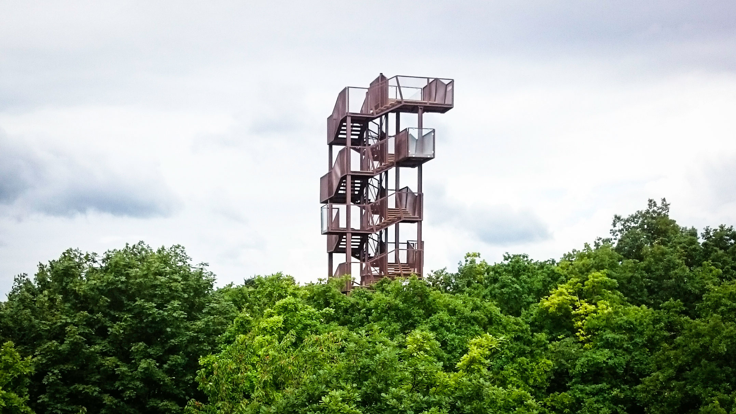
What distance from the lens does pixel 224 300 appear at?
46.1 metres

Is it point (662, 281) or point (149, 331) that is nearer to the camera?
point (149, 331)

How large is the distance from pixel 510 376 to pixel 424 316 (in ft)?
13.5

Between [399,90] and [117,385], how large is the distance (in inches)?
736

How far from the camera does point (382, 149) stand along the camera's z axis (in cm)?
4972

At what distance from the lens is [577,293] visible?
47656 mm

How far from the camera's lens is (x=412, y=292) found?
42.2m

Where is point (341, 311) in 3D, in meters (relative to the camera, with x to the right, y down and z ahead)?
(-1.06, 4.22, 42.66)

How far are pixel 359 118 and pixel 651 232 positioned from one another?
2027 cm

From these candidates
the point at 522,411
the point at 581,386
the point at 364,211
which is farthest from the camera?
the point at 364,211

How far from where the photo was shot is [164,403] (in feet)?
131

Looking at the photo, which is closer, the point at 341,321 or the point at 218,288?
the point at 341,321

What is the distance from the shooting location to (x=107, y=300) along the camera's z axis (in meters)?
42.5

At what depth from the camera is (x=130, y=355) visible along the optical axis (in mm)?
41875

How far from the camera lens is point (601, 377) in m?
43.7

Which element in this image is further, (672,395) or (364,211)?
(364,211)

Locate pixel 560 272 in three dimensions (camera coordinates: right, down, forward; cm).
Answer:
(908, 308, 4966)

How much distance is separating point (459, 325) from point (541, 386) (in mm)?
4377

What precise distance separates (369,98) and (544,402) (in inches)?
662

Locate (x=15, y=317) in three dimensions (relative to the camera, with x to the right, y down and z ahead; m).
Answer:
(-14.23, 4.48, 42.62)

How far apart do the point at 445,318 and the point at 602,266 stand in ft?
41.0

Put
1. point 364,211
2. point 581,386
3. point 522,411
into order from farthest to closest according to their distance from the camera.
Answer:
point 364,211 → point 581,386 → point 522,411

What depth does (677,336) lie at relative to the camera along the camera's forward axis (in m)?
42.3
